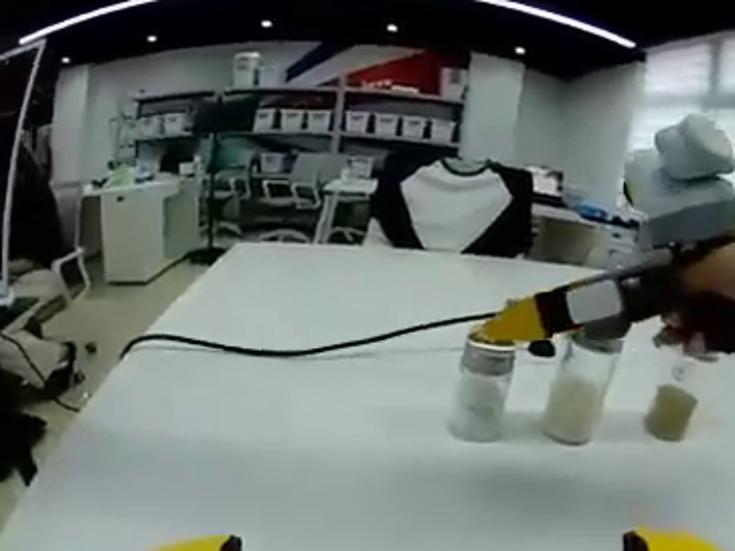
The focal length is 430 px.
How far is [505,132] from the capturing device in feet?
15.87

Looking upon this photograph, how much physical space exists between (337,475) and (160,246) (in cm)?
337.6

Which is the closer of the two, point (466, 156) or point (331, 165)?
point (331, 165)

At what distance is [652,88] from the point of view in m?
3.20

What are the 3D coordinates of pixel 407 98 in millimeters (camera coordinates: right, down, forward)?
(409, -2145, 4816)

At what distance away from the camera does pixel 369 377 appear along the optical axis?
45.2 centimetres

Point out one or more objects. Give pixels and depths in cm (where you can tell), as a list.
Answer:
- white table (282, 479): 29.1 cm
- black cable (284, 353)

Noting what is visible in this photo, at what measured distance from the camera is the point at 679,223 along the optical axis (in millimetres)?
192

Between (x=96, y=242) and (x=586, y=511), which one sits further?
(x=96, y=242)

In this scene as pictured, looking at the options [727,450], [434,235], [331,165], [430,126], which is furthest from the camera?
[430,126]

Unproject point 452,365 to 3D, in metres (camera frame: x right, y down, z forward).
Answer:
(0.101, 0.106, 0.491)

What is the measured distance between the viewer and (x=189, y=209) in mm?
3788

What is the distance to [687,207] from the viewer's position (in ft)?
0.61

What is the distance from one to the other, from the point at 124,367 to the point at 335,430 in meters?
0.27

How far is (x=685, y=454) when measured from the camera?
0.31m

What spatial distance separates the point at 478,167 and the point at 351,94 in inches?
159.38

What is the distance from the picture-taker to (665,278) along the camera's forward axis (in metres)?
0.20

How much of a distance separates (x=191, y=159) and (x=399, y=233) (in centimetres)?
466.8
